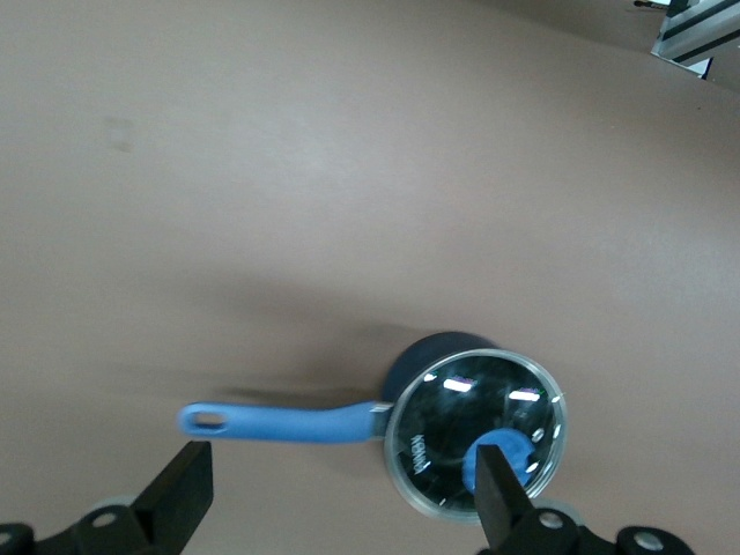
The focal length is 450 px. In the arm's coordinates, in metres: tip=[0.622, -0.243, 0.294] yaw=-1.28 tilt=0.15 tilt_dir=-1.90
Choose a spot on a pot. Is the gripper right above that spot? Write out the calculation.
Pot: at (458, 393)
Where the gripper would land: (327, 292)
Offset right in the image ≈ 0.118 m
Offset up in the image ≈ -0.087 m
Image right, in the arm's axes = (cos(yaw), sin(yaw)) = (cos(-1.28), sin(-1.28)) = (0.287, -0.958)
Image up, in the arm's axes = (-sin(yaw), cos(yaw)) = (0.958, 0.287)
Move = offset right × image right + offset up × image up = 0.118 × (0.287, -0.958) + (-0.087) × (0.958, 0.287) = (-0.049, -0.138) m
Goal = tip + move = (0.622, -0.243) + (-0.049, -0.138) = (0.573, -0.381) m
Distance to move = √((-0.049)² + (-0.138)²) = 0.146 m
Lined up (within 0.02 m)? 0.146 ≥ 0.02, so no
